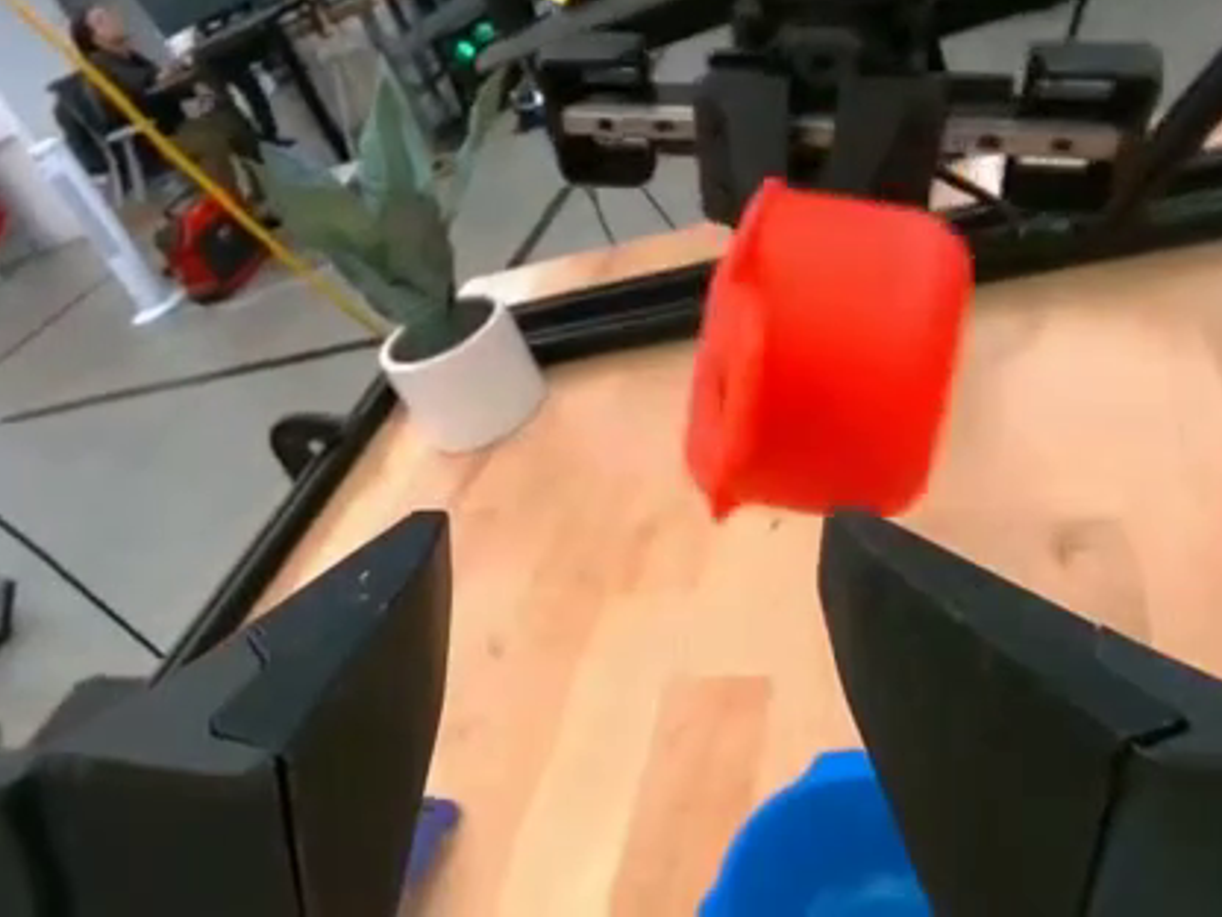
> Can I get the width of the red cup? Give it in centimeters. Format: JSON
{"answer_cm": 5.4}
